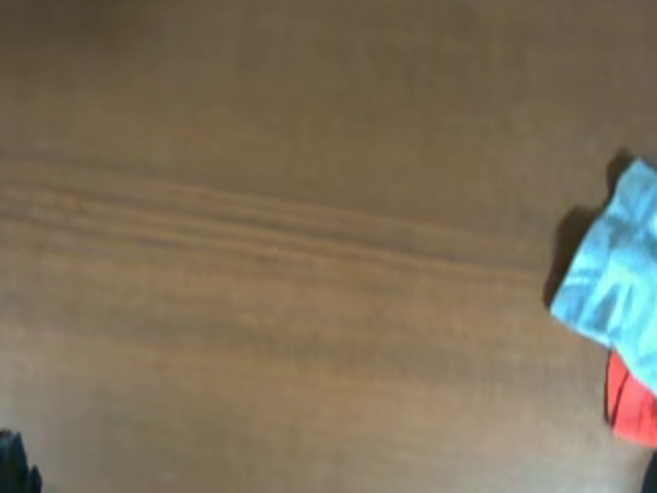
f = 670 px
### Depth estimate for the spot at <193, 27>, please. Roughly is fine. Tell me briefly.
413 mm or so.

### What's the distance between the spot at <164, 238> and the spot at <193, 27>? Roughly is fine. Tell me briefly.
134 mm

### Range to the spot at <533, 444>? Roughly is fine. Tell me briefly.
Roughly 368 mm.

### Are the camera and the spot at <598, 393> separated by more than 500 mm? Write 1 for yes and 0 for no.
0

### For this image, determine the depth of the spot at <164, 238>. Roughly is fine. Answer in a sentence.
The spot at <164, 238> sits about 399 mm away.

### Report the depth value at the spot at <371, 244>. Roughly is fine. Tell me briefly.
Somewhere near 387 mm.

